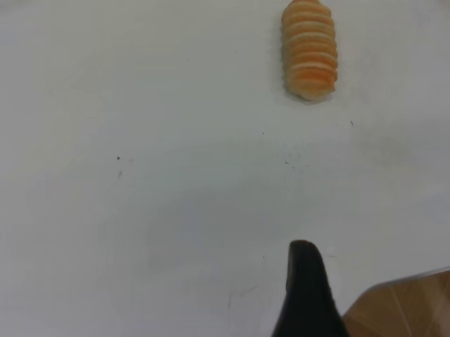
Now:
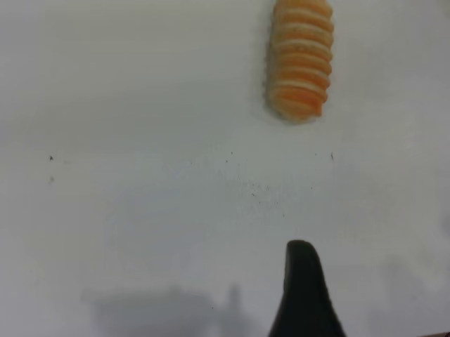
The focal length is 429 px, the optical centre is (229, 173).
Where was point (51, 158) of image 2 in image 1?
[118, 158]
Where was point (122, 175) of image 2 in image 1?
[175, 162]
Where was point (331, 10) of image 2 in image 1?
[329, 11]
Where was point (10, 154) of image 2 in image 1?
[86, 159]
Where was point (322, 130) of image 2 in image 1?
[339, 104]
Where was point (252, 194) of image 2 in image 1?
[286, 162]
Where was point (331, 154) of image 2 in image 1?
[351, 121]
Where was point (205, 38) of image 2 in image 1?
[229, 52]
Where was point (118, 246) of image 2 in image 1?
[177, 216]
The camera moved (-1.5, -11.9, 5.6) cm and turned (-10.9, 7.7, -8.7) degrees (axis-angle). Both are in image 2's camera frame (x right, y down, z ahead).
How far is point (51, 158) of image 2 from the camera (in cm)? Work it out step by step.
Match in image 1: (118, 158)
Lens distortion: small
Without the rotation = (118, 158) rotated by (10.9, -7.7, 8.7) degrees = (60, 50)
Disparity in y = 50 − 158 = -108 px
Pixels from centre = 50 − 173 = -123 px
Depth = (focal length × move down − pixels from centre × move ahead) / disparity = (429 × (-11.9) − (-123) × 5.6) / (-108) = (-5105.1 − (-688.8)) / (-108) = -4416.3 / (-108) = 40.9 cm
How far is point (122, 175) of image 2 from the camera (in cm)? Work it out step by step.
Match in image 1: (175, 162)
Lens distortion: small
Without the rotation = (175, 162) rotated by (10.9, -7.7, 8.7) degrees = (122, 65)
Disparity in y = 65 − 175 = -110 px
Pixels from centre = 65 − 173 = -108 px
Depth = (focal length × move down − pixels from centre × move ahead) / disparity = (429 × (-11.9) − (-108) × 5.6) / (-110) = (-5105.1 − (-604.8)) / (-110) = -4500.3 / (-110) = 40.9 cm
